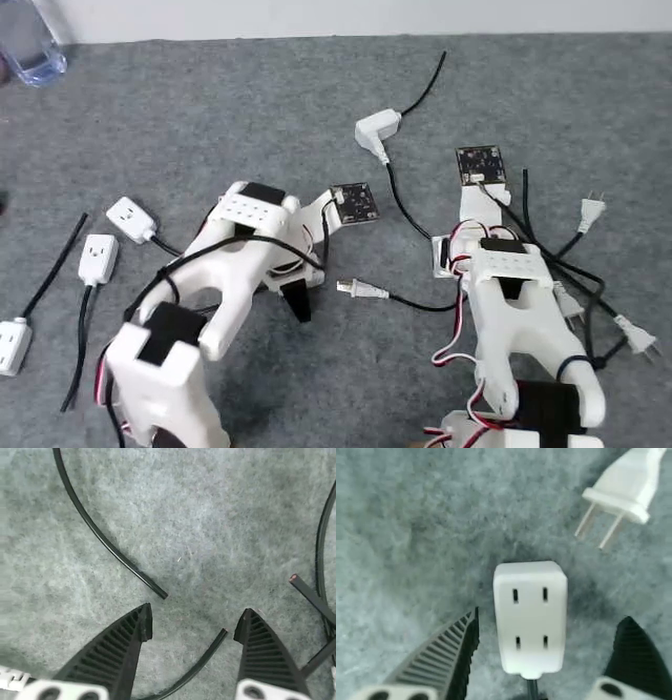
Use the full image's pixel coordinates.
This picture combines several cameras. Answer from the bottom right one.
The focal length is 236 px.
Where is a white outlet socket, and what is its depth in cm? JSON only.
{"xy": [530, 616], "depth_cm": 10.3}
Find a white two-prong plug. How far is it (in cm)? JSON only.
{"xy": [627, 490], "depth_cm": 8.8}
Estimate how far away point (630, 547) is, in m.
0.113
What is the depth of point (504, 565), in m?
0.110
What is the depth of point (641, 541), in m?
0.112
